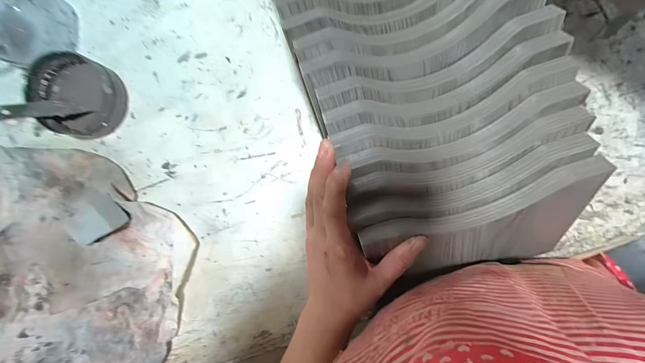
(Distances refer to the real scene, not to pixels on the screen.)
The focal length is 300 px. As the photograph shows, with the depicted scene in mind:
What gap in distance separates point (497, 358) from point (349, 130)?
0.169 metres

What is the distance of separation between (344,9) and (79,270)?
42.5 cm

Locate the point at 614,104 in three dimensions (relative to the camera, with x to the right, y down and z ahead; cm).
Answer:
(32.5, -8.5, 33.3)

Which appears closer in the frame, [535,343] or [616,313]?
[535,343]

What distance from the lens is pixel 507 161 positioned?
23.9 centimetres

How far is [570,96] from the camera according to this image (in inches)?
8.70

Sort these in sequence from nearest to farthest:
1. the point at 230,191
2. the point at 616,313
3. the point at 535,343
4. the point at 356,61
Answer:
1. the point at 535,343
2. the point at 616,313
3. the point at 356,61
4. the point at 230,191

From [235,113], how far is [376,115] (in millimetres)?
197

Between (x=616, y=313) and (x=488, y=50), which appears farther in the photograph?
(x=488, y=50)

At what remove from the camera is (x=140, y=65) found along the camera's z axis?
1.205ft

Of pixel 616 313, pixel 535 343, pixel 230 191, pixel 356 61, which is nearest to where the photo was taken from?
pixel 535 343

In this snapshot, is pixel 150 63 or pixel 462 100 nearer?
pixel 462 100

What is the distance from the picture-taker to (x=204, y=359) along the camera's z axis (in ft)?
1.220

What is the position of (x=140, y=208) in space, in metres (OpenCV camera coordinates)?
(-0.210, 0.031, 0.345)

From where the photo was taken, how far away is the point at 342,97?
23.5cm

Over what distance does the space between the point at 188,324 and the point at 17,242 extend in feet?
0.748

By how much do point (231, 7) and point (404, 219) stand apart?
12.76 inches

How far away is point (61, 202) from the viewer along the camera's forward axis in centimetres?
35.3

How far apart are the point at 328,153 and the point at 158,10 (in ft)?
1.037

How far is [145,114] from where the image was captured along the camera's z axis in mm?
369

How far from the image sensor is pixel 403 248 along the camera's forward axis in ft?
0.755

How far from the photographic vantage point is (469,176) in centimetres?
24.7

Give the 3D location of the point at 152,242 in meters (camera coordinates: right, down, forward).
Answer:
(-0.205, 0.074, 0.361)
